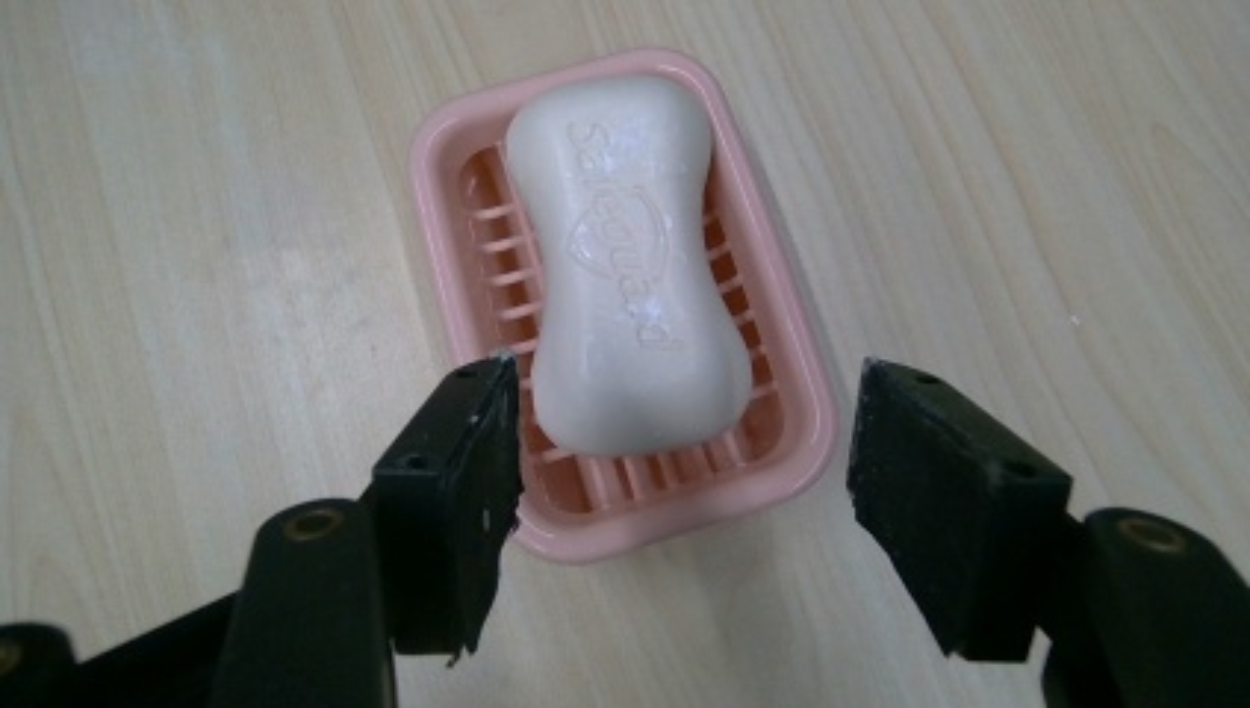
What is the maximum extent of the pink soap dish in mm? Digits only.
Answer: 115
From this vantage point, how far off is the white waisted soap bar in mm? Digits only.
Answer: 134
In the real world, how wide is the pink soap dish in mm? Digits only.
Answer: 82
If I'm looking through this camera, how far away is the pink soap dish in mm? Digits only.
Answer: 152
